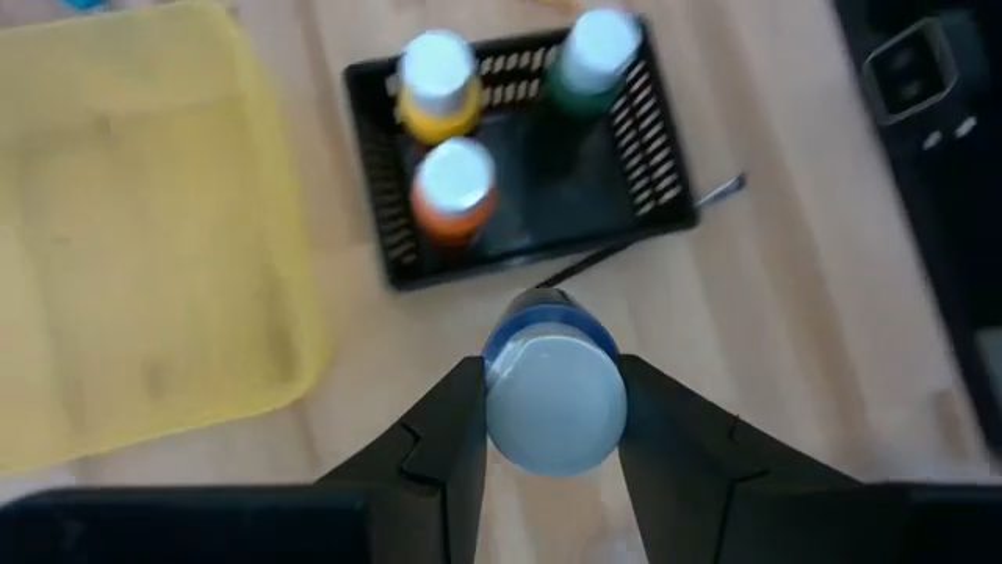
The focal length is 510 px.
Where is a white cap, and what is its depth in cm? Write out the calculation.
Position in the image: (603, 41)
Endpoints: (570, 36), (627, 65)
Size in pixels = √((627 - 570)² + (65 - 36)²) = 64 px
Physical size ≈ 2.5 cm
Distance from the camera = focal length × physical size / size in pixels = 510 × 2.5 / 64 = 19.9 cm
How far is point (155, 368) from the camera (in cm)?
26.7
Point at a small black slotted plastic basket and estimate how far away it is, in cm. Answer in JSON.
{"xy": [620, 202], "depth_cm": 29.6}
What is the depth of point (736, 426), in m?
0.07
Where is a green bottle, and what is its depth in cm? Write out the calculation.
Position in the image: (583, 83)
Endpoints: (546, 76), (608, 110)
Size in pixels = √((608 - 546)² + (110 - 76)²) = 71 px
Physical size ≈ 3.1 cm
Distance from the camera = focal length × physical size / size in pixels = 510 × 3.1 / 71 = 22.3 cm
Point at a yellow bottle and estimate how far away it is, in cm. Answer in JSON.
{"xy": [440, 80], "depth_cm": 19.2}
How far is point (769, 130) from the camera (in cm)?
31.2
